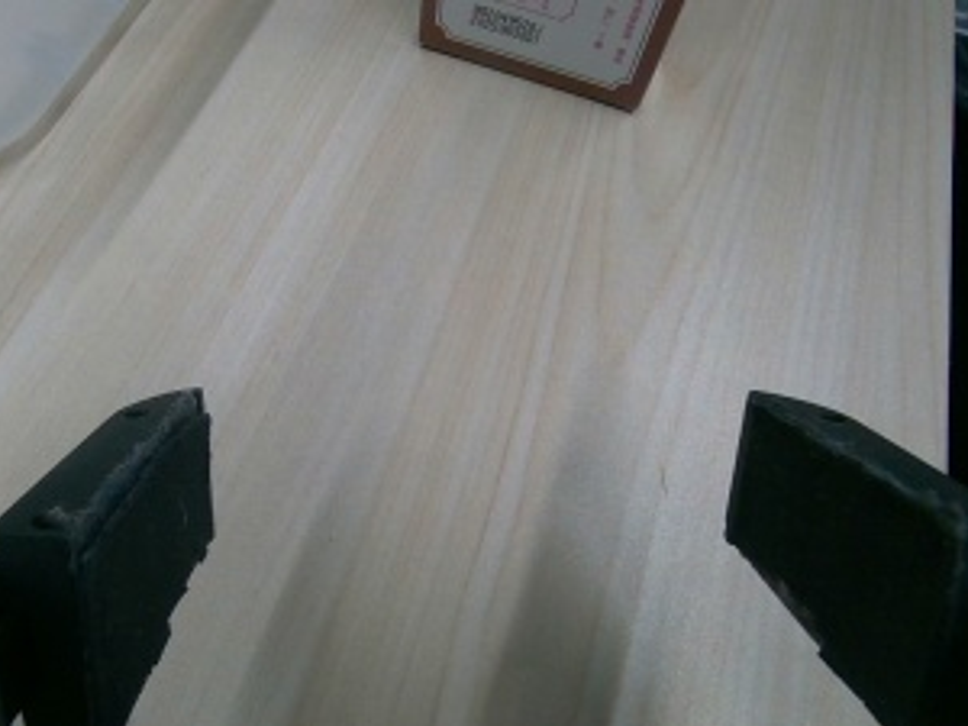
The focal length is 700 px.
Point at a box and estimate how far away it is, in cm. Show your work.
Pixel: (579, 43)
Edges: (446, 54), (659, 54)
Apparent span = 659 − 446 = 213 px
Actual span ≈ 5.2 cm
Depth = focal length × actual span / apparent span = 700 × 5.2 / 213 = 17.1 cm
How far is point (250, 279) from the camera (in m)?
0.15
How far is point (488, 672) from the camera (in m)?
0.12
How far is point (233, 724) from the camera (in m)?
0.12
